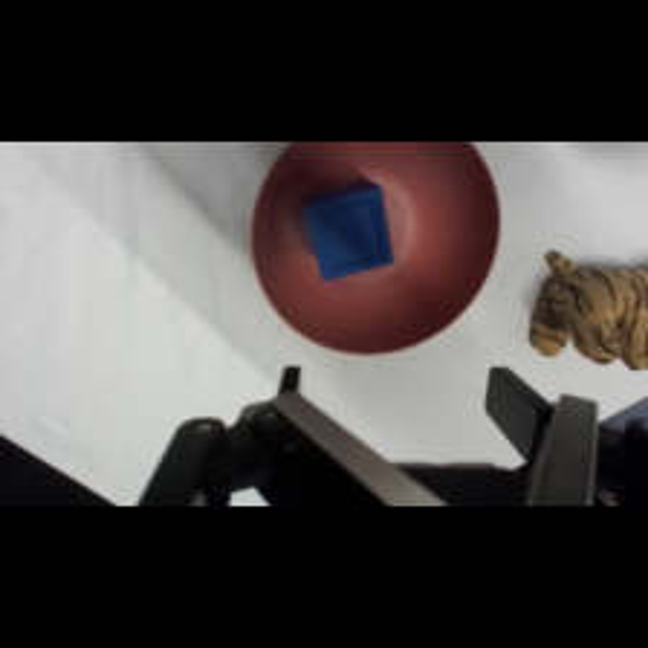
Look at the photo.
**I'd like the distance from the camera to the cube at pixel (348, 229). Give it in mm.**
Around 276 millimeters

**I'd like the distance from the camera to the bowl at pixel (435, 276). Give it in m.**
Around 0.296 meters

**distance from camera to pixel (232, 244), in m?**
Around 0.302 meters

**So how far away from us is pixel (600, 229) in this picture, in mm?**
Around 302 millimeters

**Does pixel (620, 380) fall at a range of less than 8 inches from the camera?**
No

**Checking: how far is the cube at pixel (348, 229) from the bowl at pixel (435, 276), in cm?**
Around 8.4 centimeters

